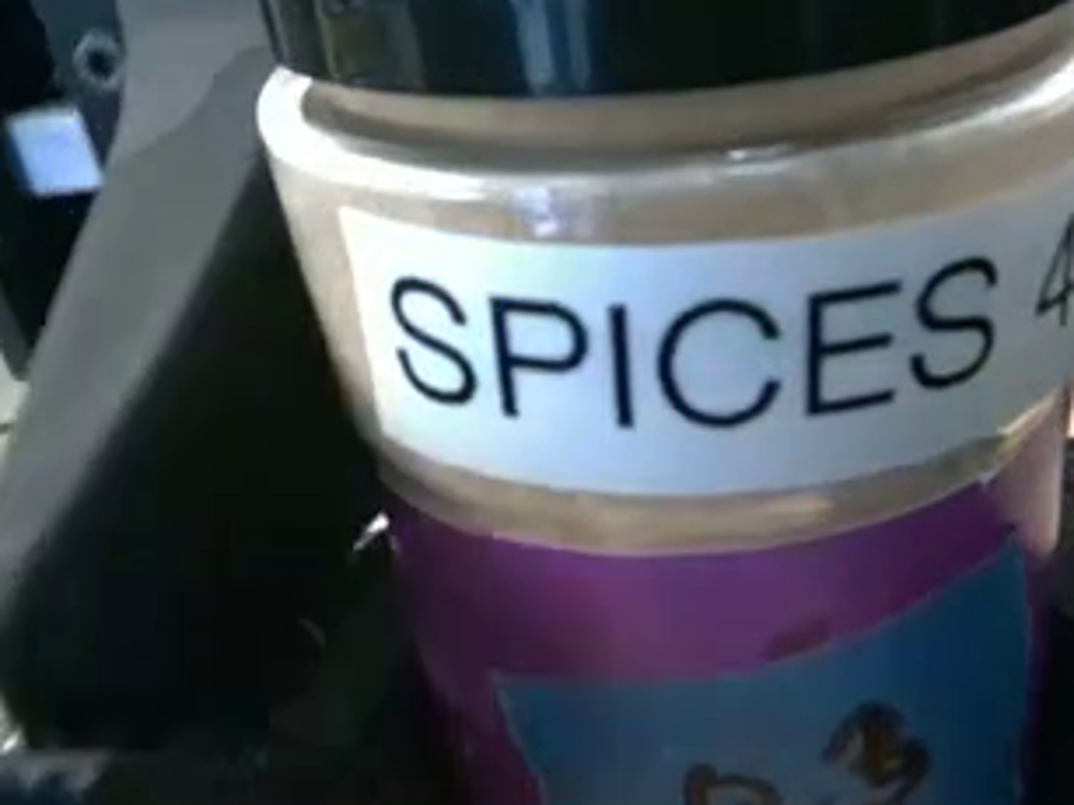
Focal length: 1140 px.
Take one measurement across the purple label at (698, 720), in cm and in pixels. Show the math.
True size ≈ 3.6 cm
Endpoints: (461, 748), (1034, 682)
Apparent size = sqrt((1034 - 461)^2 + (748 - 682)^2) = 577 px
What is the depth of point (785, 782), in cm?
6.4
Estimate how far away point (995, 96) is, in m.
0.054
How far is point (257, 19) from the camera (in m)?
0.094
